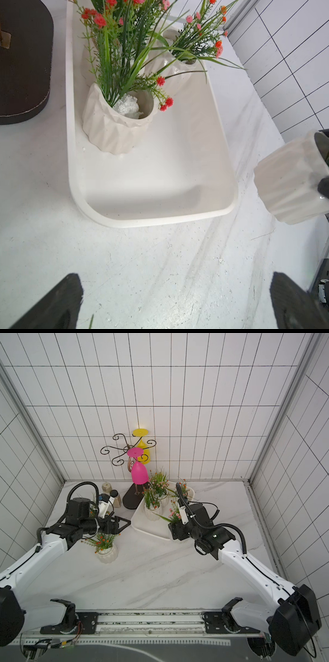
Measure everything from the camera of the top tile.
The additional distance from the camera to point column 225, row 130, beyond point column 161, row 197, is 16 centimeters.
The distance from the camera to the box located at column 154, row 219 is 23 centimeters.
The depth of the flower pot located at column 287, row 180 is 23 centimeters.
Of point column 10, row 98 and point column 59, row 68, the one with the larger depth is point column 59, row 68.
